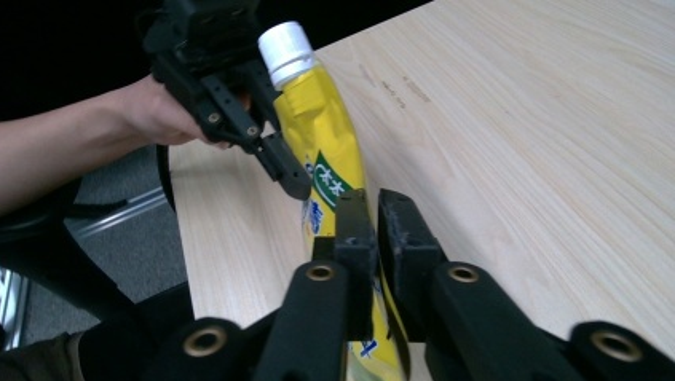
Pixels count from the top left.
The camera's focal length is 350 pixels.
Looking at the white screw cap at (x=288, y=42) and the surface at (x=433, y=329), the one further back is the white screw cap at (x=288, y=42).
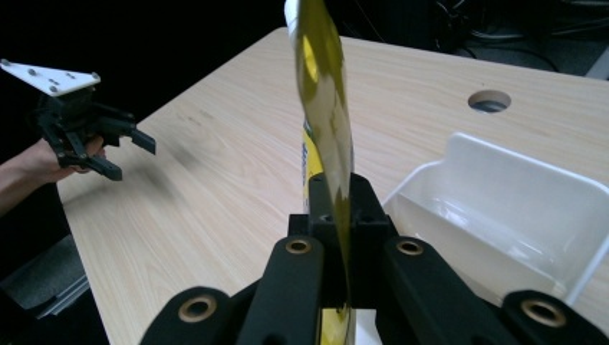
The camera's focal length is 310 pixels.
Looking at the surface at (x=355, y=52) and the surface at (x=468, y=112), the one further back is the surface at (x=355, y=52).
